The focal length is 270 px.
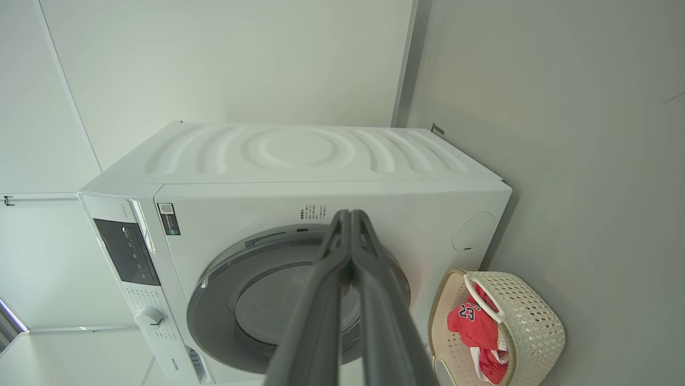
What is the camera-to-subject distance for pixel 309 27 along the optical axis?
2.911ft

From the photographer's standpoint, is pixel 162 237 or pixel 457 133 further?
pixel 457 133

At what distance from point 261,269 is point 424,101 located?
2.926ft

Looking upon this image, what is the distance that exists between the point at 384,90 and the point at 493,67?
41.4 cm

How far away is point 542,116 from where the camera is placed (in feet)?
1.804

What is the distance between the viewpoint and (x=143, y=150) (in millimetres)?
562

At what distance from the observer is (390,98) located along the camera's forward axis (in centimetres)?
106.0

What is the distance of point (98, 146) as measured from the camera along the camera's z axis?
930 mm

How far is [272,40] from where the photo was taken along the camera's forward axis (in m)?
0.886

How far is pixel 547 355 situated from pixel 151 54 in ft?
4.128

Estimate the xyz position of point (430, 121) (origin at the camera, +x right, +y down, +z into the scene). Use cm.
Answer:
(32.0, -26.4, 100.9)

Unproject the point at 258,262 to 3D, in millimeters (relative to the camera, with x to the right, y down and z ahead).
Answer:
(-157, 127, 486)

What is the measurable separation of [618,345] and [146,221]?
30.19 inches

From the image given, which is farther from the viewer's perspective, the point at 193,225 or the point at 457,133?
the point at 457,133

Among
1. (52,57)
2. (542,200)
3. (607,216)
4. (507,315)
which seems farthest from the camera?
(52,57)

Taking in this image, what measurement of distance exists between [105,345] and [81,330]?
0.177 m

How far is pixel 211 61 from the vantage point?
882 millimetres

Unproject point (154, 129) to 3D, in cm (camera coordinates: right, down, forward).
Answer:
(-65.9, -22.1, 94.3)

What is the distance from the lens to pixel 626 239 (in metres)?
0.382

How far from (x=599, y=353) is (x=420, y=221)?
357 mm

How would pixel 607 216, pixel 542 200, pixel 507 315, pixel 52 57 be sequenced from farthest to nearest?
pixel 52 57
pixel 542 200
pixel 507 315
pixel 607 216

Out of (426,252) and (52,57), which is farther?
(52,57)

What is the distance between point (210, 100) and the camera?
3.075ft
